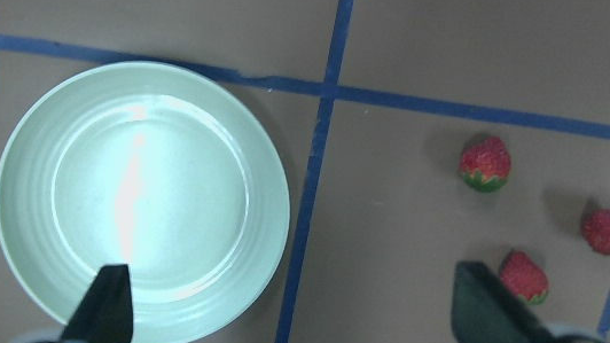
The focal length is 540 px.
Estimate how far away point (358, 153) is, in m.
0.379
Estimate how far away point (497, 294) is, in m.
0.125
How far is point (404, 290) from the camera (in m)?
0.399
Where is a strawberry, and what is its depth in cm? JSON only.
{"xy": [519, 274], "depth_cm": 37.5}
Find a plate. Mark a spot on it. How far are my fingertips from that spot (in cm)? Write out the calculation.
Where the fingertips would meet: at (291, 277), depth ≈ 15.9 cm
Plate: at (137, 165), depth ≈ 37.5 cm
Forward = object depth - fingertip depth = 37.5 - 15.9 = 21.6 cm
Right of the fingertips ≈ -9.2 cm
Down from the fingertips ≈ -2.6 cm
Straight-line distance = √(forward² + right² + down²) = √(21.6² + (-9.2)² + (-2.6)²) = 23.6 cm
